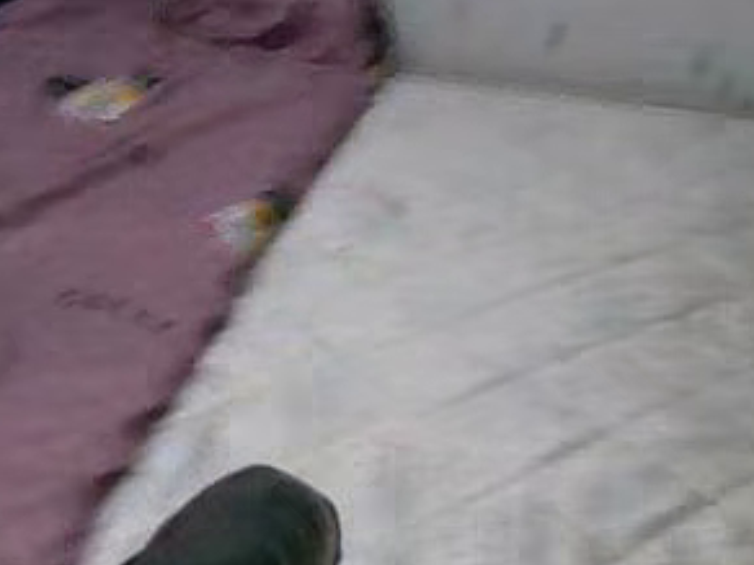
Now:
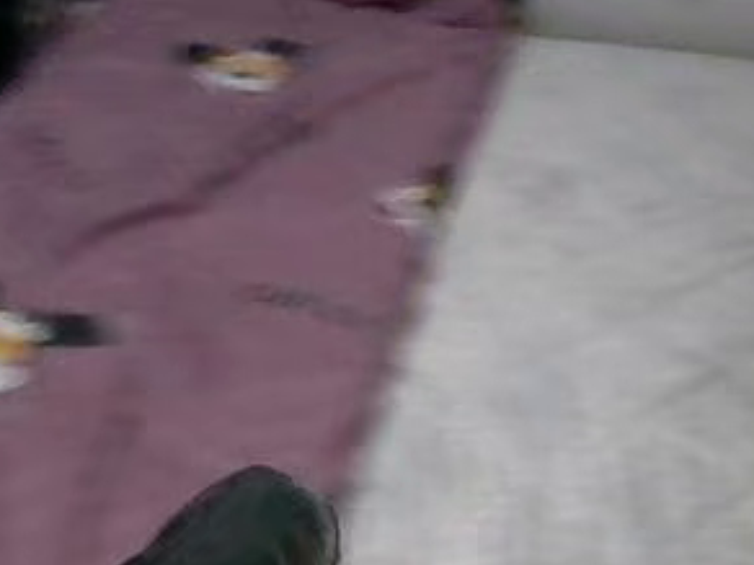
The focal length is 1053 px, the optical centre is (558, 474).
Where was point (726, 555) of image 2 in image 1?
[474, 538]
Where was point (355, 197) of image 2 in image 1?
[183, 214]
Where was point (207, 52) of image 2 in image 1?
[71, 83]
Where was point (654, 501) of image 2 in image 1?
[416, 490]
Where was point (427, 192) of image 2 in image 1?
[257, 211]
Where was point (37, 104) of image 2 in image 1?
out of view
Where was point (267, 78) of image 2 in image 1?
[122, 107]
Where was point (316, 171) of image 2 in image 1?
[150, 190]
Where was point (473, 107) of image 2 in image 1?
[322, 136]
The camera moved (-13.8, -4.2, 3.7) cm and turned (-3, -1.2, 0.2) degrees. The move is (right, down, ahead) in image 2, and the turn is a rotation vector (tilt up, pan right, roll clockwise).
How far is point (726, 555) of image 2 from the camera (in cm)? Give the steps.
Match in image 1: (474, 538)
Lens distortion: small
Corrected for the turn = (474, 538) rotated by (3, 1.2, -0.2) degrees = (496, 483)
Disparity in x = 496 - 726 = -230 px
Pixels from centre = 496 - 558 = -62 px
Depth = (focal length · move right - pixels from centre · move ahead) / disparity = (1053 · (-13.8) - (-62) · 3.7) / (-230) = (-14531.4 - (-229.4)) / (-230) = -14302 / (-230) = 62.2 cm
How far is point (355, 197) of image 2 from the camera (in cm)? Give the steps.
Match in image 1: (183, 214)
Lens distortion: small
Corrected for the turn = (183, 214) rotated by (3, 1.2, -0.2) degrees = (201, 158)
Disparity in x = 201 - 355 = -154 px
Pixels from centre = 201 - 558 = -357 px
Depth = (focal length · move right - pixels from centre · move ahead) / disparity = (1053 · (-13.8) - (-357) · 3.7) / (-154) = (-14531.4 - (-1320.9)) / (-154) = -13210.5 / (-154) = 85.8 cm
